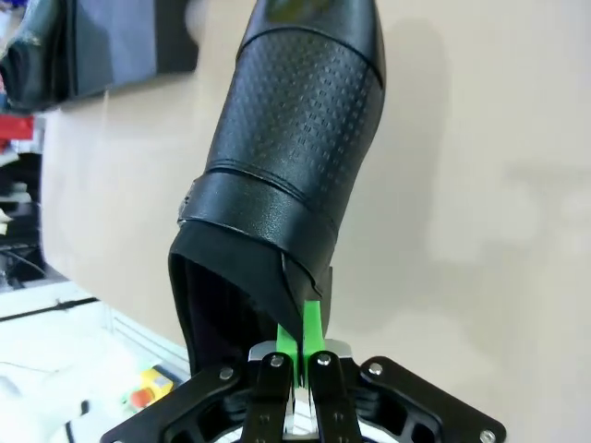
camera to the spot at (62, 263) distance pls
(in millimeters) Depth: 596 millimeters.
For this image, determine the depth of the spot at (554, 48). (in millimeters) About 187 millimeters from the camera.
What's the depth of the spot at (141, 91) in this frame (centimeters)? Around 42.1 centimeters.
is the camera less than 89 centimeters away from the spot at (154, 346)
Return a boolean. True
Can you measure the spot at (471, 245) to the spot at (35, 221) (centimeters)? roughly 299.0 centimeters
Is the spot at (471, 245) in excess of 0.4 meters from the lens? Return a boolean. False
